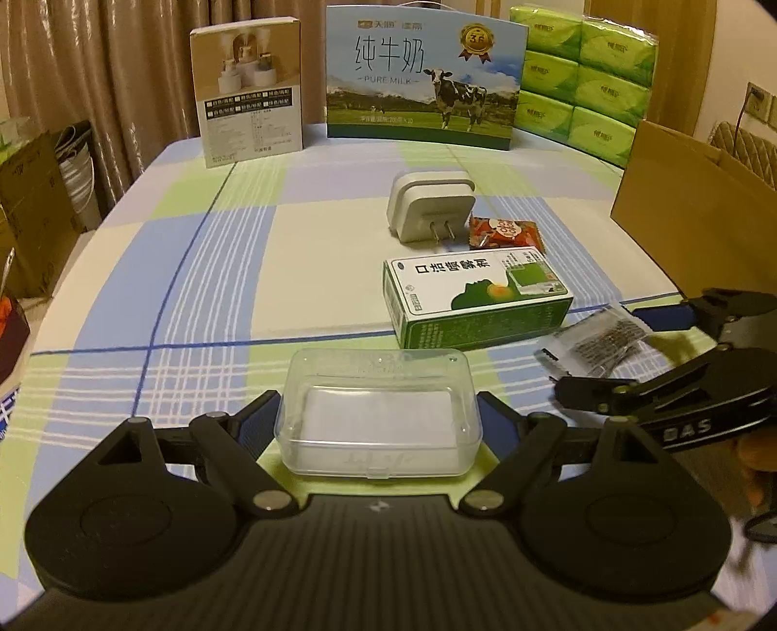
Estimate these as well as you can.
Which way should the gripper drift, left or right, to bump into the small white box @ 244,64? left
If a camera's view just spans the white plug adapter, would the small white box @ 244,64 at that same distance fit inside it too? no
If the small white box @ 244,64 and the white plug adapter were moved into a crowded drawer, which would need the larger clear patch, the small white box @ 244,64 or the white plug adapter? the small white box
